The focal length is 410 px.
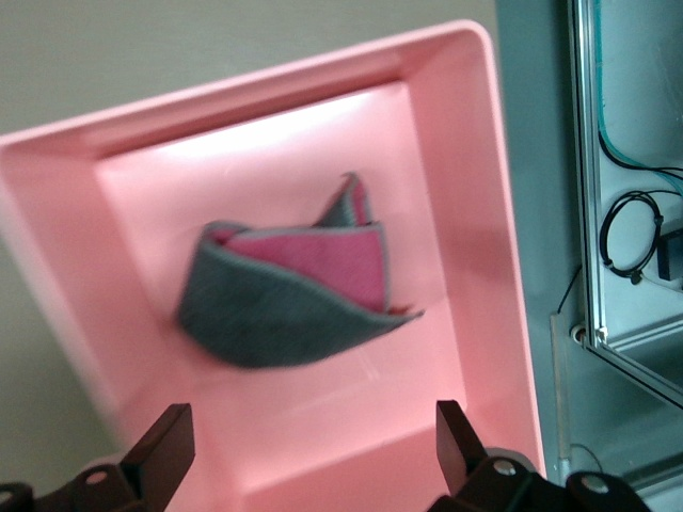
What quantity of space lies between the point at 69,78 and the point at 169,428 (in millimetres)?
240

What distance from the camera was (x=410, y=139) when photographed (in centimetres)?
30.6

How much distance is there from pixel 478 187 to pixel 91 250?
233mm

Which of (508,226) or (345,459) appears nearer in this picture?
(508,226)

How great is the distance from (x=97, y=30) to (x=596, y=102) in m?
0.906

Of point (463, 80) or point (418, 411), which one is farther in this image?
point (418, 411)

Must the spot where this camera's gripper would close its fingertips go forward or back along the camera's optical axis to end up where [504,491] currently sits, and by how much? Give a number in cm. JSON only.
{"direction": "back", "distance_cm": 6.8}

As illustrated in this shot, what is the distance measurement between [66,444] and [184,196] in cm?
21.7

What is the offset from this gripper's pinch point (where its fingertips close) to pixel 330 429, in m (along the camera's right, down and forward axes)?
(-0.001, 0.087, 0.188)

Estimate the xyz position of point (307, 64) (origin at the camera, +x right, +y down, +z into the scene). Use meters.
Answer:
(-0.017, -0.090, 0.191)

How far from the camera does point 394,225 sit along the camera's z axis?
321mm

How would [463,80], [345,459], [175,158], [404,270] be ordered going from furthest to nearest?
[345,459]
[404,270]
[175,158]
[463,80]

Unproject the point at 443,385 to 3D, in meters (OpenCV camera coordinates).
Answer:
(0.089, 0.115, 0.370)

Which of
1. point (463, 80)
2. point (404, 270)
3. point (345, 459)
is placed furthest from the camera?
point (345, 459)

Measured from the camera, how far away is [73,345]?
8.28 inches

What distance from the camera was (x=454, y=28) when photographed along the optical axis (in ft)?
0.650

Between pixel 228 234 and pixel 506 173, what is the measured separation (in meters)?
0.184

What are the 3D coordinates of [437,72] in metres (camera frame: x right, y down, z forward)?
(0.056, -0.113, 0.250)

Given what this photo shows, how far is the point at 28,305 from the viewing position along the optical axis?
28.5 centimetres

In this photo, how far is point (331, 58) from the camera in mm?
192

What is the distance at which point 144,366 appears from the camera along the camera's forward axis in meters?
0.266

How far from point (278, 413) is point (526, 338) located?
0.662 ft

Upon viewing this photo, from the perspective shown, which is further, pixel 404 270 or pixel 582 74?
pixel 582 74

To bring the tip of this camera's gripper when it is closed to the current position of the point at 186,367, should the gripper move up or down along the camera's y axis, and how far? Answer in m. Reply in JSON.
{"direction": "down", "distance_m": 0.024}

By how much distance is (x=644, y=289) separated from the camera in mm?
1016

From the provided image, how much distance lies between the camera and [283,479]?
1.165 ft

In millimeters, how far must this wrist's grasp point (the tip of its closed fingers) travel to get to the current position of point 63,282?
148
